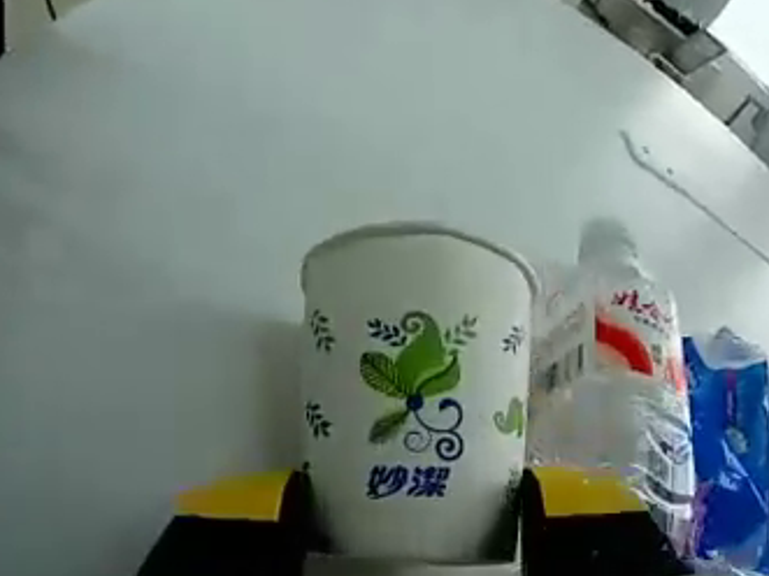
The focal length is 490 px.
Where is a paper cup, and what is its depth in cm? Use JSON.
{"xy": [414, 307], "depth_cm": 10.8}
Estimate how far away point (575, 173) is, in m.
0.352
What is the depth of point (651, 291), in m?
0.187
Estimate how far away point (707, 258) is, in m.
0.392
